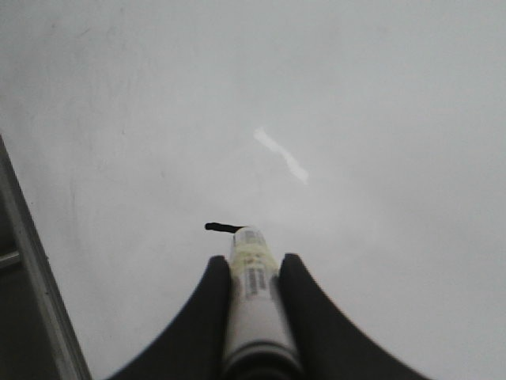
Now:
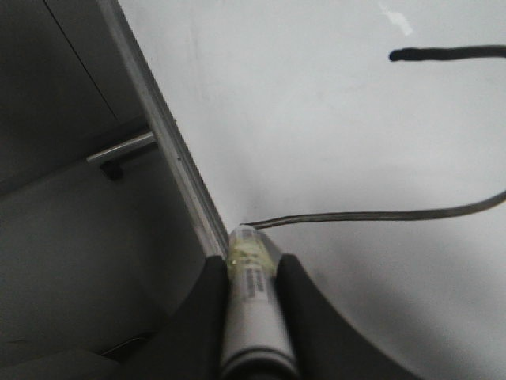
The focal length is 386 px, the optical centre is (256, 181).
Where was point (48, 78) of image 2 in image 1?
out of view
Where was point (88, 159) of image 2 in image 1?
out of view
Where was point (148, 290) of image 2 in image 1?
out of view
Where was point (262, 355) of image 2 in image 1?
on the gripper
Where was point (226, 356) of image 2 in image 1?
on the gripper
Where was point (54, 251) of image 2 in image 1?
out of view
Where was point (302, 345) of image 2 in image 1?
on the gripper
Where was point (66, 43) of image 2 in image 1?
out of view
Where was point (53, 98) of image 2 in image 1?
out of view
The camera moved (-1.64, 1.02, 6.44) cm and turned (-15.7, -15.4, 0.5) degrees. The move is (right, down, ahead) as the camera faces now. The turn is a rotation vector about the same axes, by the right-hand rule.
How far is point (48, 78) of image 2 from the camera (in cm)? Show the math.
Same point in image 1: out of view, so can't triangulate
Depth ~ 96.8 cm
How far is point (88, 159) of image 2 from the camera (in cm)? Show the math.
Same point in image 1: out of view, so can't triangulate
Depth ~ 124.0 cm
